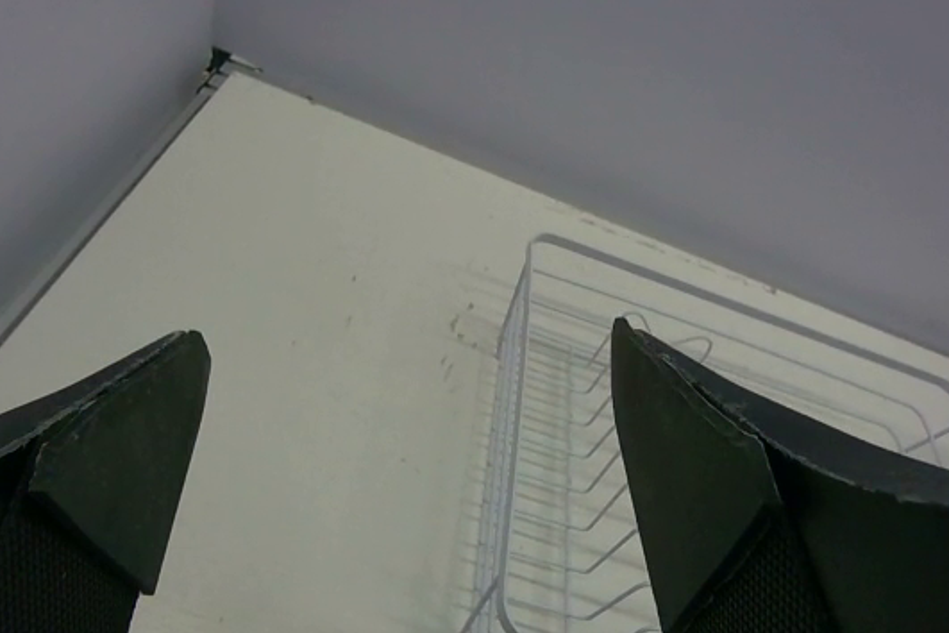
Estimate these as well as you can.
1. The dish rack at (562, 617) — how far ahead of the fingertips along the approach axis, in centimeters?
5.4cm
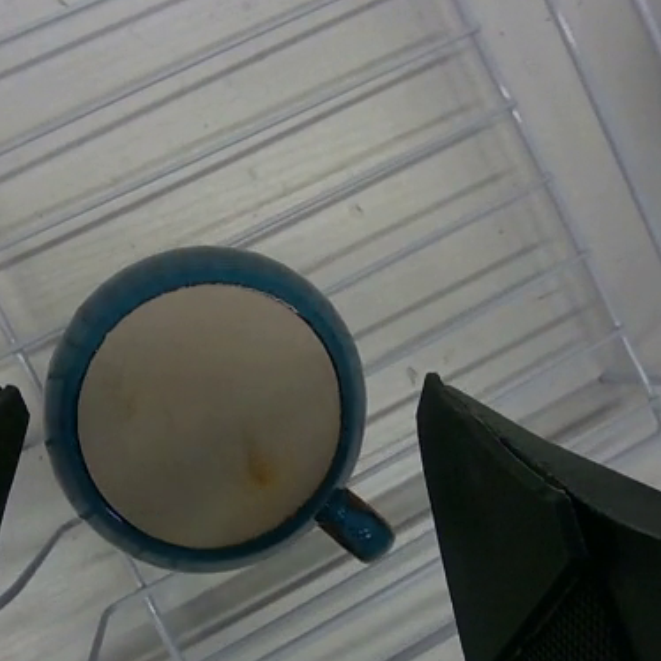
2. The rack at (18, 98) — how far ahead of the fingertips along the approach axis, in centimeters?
14.1cm
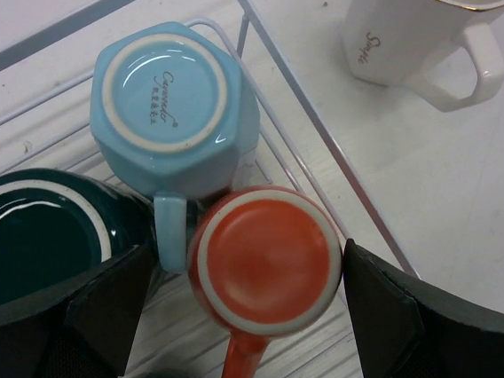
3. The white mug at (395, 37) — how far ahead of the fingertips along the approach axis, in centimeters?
12.5cm
